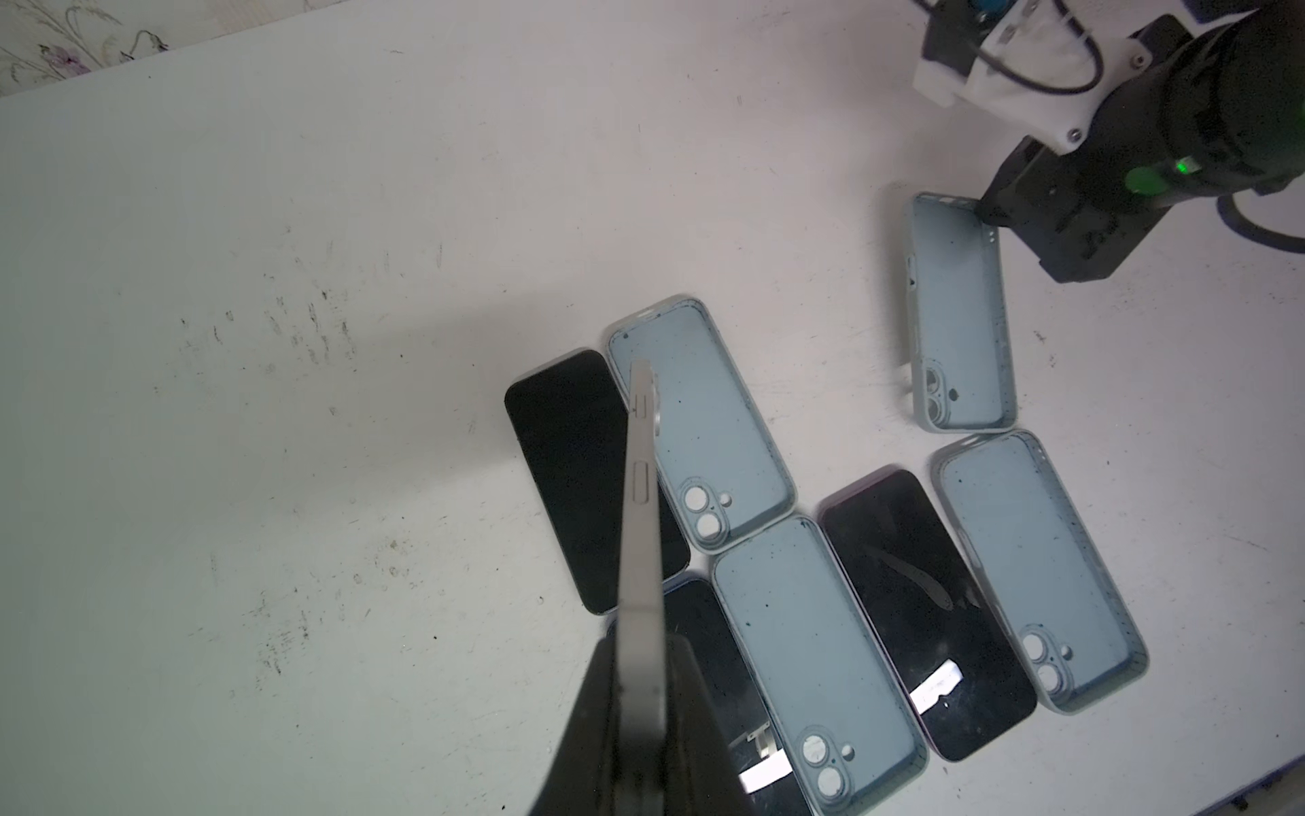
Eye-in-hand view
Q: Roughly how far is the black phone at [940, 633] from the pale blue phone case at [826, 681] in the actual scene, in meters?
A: about 0.075 m
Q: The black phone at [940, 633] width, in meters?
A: about 0.070 m
